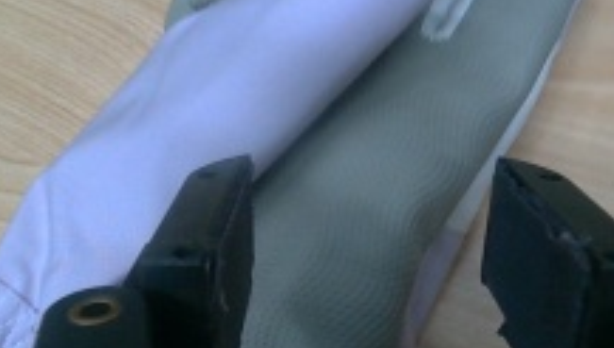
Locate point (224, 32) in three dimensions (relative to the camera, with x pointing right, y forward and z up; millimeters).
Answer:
(-18, 139, 32)

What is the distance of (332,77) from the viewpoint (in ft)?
0.437

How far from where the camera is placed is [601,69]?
0.170 metres

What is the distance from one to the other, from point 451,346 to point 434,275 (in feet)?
0.058

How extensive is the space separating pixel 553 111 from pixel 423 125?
0.156 ft

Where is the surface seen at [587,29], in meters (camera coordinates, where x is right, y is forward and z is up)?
(0.081, 0.178, 0.042)

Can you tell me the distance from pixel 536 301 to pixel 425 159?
0.193 feet

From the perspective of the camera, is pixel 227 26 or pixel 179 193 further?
pixel 227 26

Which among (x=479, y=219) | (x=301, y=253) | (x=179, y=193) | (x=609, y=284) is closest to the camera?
(x=609, y=284)

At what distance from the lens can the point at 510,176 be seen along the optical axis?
9.6cm

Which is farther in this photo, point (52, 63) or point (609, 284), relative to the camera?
point (52, 63)

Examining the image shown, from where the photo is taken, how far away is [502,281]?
95 millimetres

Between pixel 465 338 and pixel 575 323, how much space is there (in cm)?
7.4

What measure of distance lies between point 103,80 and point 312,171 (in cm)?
9.7

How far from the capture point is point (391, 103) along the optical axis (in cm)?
14.5

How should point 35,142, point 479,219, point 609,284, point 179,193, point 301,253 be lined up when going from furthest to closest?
point 35,142 → point 479,219 → point 301,253 → point 179,193 → point 609,284

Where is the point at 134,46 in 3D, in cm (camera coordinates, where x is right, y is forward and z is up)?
(-5.7, 20.5, 4.2)

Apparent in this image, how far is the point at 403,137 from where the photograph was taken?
0.141m

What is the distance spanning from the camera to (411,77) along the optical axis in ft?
0.489

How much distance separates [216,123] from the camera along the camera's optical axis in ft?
0.428

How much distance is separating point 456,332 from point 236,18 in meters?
0.089

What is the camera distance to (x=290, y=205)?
0.134 m

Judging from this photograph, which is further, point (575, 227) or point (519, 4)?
point (519, 4)
